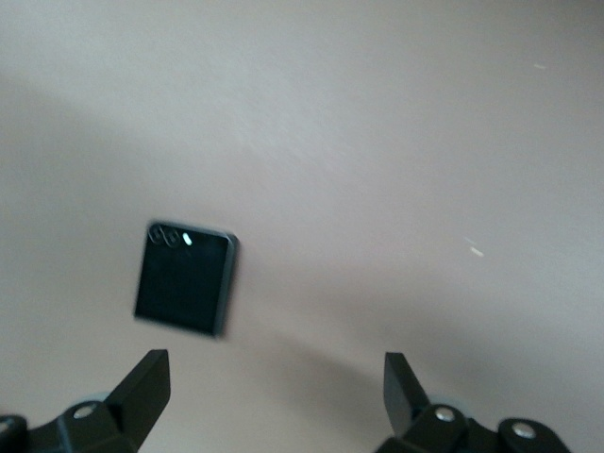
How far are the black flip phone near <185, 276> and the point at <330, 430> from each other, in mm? About 166 millimetres, straight-line.
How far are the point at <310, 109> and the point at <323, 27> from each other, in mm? About 62 millimetres, straight-line.
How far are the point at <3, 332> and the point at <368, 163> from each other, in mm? About 352 millimetres, straight-line.
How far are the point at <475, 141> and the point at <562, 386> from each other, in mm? About 184 millimetres, straight-line.
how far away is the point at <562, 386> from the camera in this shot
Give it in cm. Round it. 25 centimetres from the camera.
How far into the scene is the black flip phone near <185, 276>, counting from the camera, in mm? The depth is 290 millimetres.
